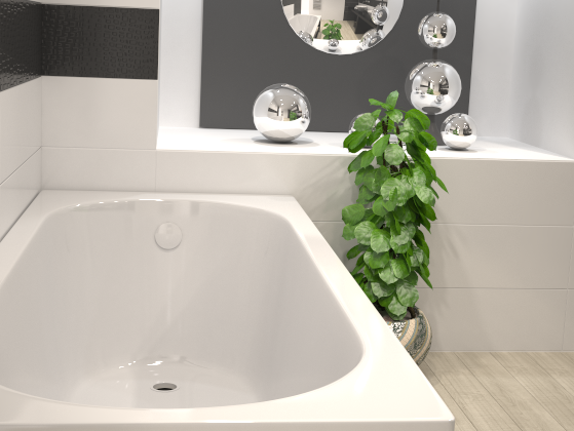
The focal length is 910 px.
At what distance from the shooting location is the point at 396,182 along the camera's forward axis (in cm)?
343

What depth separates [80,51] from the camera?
3524mm

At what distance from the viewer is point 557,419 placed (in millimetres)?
3334

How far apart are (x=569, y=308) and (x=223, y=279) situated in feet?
5.11

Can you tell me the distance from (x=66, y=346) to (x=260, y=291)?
0.72 m

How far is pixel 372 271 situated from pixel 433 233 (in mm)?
503

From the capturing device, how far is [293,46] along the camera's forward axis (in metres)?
4.44

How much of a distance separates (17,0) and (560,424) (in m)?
2.37

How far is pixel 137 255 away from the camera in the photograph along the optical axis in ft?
11.6

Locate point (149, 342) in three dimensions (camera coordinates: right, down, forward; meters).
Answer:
(-0.53, 0.49, 3.56)

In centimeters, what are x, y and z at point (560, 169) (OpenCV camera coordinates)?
(116, -20, 387)

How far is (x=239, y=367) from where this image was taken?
3.47 meters

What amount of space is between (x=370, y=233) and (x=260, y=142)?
801 mm

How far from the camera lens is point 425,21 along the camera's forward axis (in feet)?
13.6

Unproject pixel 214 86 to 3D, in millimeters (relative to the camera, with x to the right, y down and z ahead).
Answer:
(-358, -632, 4429)

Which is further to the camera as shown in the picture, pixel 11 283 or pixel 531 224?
pixel 531 224

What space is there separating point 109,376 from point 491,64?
8.14 feet

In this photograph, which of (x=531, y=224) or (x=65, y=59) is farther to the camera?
(x=531, y=224)

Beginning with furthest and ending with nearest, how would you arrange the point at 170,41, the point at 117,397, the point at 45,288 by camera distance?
the point at 170,41 → the point at 117,397 → the point at 45,288

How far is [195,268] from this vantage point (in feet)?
11.7

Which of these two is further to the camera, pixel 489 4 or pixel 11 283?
pixel 489 4

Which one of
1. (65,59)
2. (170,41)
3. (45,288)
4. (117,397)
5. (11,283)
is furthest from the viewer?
(170,41)

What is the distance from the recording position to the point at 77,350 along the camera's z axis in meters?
3.34
